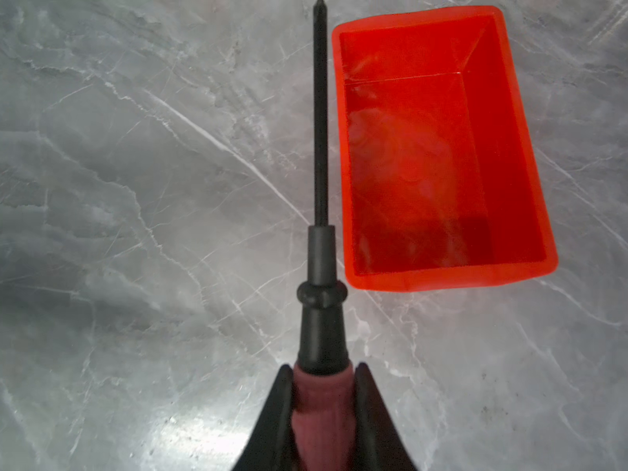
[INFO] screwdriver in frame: Yes
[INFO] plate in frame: No
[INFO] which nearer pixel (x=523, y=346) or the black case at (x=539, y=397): Not visible
